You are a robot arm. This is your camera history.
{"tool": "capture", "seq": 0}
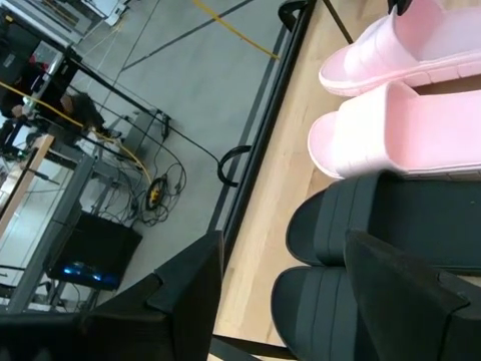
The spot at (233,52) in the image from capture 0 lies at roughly 2696 mm from the camera.
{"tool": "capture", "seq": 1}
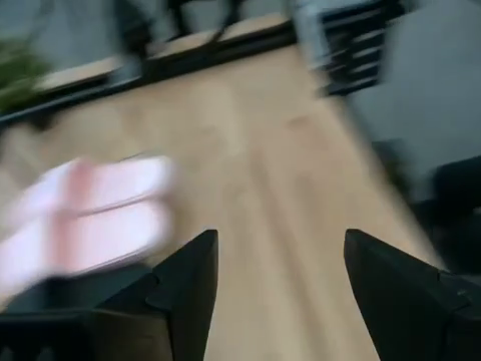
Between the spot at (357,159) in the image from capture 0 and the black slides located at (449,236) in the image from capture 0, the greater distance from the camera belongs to the spot at (357,159) in the image from capture 0.
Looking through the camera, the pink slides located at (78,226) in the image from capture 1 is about 451 mm away.
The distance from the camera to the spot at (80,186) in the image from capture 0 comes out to 2461 mm.
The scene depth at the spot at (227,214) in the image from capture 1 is 514 mm.
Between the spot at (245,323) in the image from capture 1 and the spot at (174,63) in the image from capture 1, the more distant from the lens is the spot at (174,63) in the image from capture 1.
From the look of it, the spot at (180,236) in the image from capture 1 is 505 mm from the camera.
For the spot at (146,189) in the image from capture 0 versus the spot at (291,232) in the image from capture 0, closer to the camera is the spot at (291,232) in the image from capture 0.
